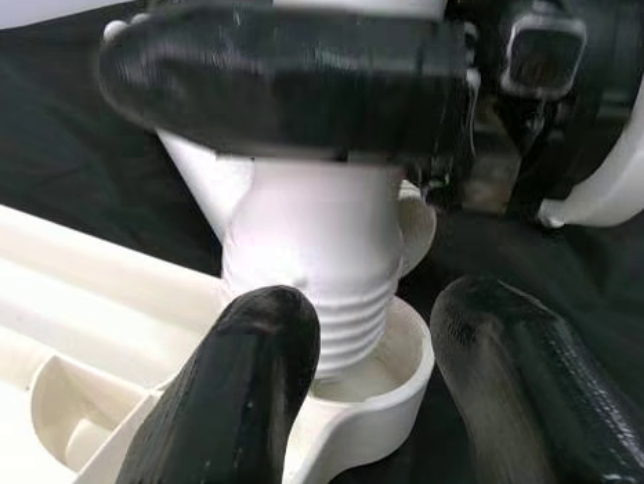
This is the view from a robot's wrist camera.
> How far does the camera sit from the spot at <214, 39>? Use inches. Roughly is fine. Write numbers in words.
four inches
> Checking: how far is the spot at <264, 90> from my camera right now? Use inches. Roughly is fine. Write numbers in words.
four inches
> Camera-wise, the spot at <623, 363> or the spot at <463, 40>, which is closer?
the spot at <463, 40>
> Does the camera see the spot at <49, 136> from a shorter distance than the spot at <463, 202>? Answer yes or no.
no
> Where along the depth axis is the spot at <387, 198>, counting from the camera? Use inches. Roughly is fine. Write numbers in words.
five inches
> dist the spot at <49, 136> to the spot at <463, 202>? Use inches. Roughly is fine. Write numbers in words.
twelve inches
